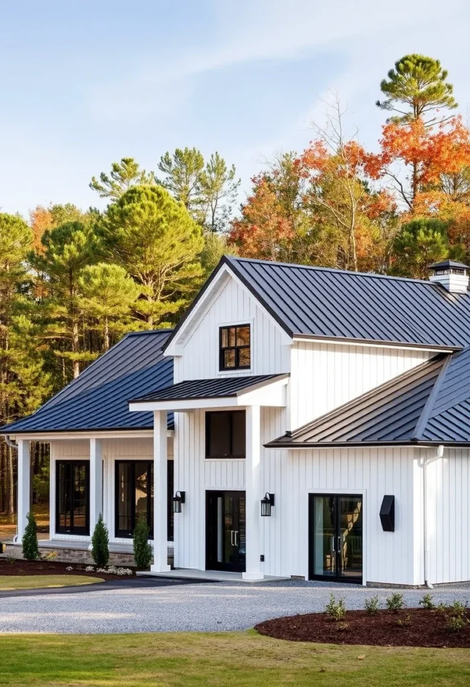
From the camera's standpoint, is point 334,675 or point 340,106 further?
point 340,106

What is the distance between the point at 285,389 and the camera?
971 inches

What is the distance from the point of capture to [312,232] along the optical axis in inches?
2067

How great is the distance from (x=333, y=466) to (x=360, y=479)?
2.64 feet

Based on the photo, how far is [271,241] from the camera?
2067 inches

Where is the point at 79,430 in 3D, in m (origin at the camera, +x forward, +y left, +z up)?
(30.22, 4.34, -2.42)

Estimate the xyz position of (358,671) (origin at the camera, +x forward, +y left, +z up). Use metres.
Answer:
(12.25, -1.40, -3.71)

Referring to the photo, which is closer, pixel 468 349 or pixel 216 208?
pixel 468 349

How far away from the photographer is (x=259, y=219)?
53844mm

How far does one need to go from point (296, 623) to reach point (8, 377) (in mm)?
40089

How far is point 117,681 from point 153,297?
39.9 meters

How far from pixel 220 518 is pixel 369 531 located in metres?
4.94

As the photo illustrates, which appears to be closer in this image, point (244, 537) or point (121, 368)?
point (244, 537)

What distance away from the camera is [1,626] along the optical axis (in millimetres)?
16156

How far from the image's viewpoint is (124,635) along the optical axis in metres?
15.2

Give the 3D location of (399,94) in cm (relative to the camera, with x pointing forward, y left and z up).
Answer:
(5378, -819, 1234)

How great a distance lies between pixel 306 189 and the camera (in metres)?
53.6

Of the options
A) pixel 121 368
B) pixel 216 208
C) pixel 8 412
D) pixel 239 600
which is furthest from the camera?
pixel 216 208

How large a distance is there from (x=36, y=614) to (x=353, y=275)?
14.4 metres

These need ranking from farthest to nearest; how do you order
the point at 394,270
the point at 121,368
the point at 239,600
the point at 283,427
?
1. the point at 394,270
2. the point at 121,368
3. the point at 283,427
4. the point at 239,600

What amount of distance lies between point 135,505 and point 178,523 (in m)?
3.76

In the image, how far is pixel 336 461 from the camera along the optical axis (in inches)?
912

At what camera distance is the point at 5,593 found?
2191 centimetres
